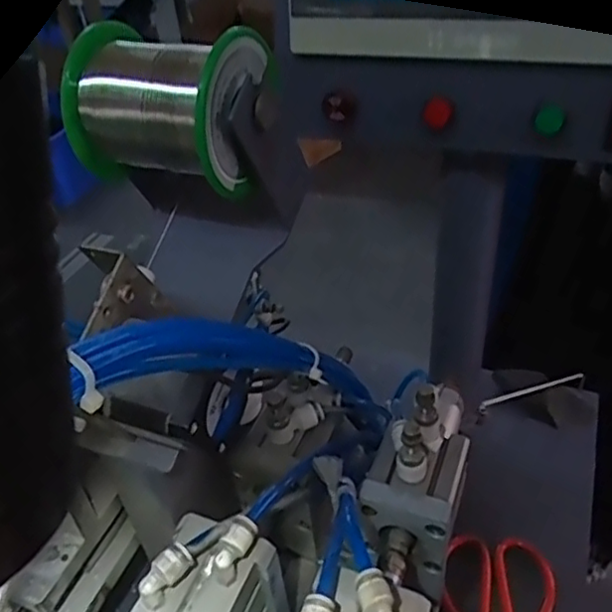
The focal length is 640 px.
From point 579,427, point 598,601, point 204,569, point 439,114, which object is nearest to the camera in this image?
point 204,569

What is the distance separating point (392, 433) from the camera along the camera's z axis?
0.330m

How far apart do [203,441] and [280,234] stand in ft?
0.373

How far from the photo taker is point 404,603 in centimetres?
26.8

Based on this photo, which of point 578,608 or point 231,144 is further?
point 578,608

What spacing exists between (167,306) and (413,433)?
12.8cm

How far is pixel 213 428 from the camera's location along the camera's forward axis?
258mm

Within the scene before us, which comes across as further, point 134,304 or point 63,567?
point 63,567

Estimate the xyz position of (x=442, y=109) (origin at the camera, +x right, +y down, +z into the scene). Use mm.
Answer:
(75, -108, 352)

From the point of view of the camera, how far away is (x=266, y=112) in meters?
0.276

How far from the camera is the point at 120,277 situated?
0.858 feet

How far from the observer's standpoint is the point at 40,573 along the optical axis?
30.7 centimetres

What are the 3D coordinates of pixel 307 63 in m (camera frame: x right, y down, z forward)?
(0.001, -0.137, 0.361)

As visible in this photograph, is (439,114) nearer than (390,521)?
No

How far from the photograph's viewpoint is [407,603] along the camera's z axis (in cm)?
26.8

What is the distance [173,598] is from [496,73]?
28.4 cm

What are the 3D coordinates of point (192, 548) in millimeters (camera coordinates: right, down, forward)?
(-49, 105, 278)

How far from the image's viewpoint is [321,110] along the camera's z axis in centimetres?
37.3

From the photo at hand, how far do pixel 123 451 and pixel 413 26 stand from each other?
0.830 feet

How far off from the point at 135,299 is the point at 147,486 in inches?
3.66

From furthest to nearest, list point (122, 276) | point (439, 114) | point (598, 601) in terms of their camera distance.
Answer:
point (598, 601) > point (439, 114) > point (122, 276)

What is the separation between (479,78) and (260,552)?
0.250m

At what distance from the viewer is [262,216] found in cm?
31.2
